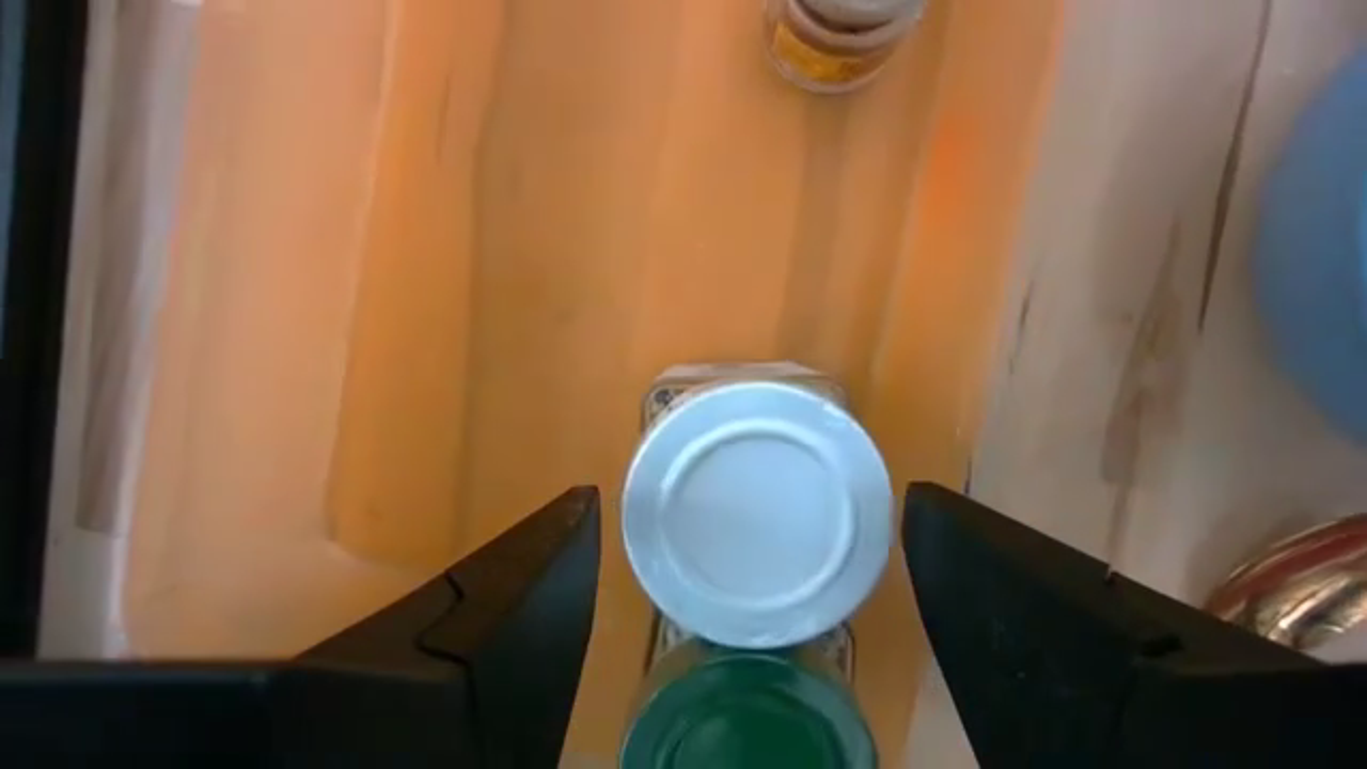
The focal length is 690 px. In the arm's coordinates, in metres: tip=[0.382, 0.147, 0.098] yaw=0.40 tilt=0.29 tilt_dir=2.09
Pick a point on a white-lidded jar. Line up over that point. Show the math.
White-lidded jar: at (759, 509)
Where the gripper would land: (753, 509)
Error right in the picture ≈ 0.001 m
Error up in the picture ≈ 0.000 m
Picture right, in the arm's axes = (cos(yaw), sin(yaw)) = (cos(0.40), sin(0.40)) = (0.921, 0.389)
Picture up, in the arm's axes = (-sin(yaw), cos(yaw)) = (-0.389, 0.921)
Move = error right × picture right + error up × picture up = 0.001 × (0.921, 0.389) + 0.000 × (-0.389, 0.921) = (0.001, 0.000) m
Target = tip + move = (0.382, 0.147) + (0.001, 0.000) = (0.383, 0.147) m
Length of the move = √(0.001² + 0.000²) = 0.001 m
Already lined up (within 0.02 m)? 0.001 < 0.02, so yes
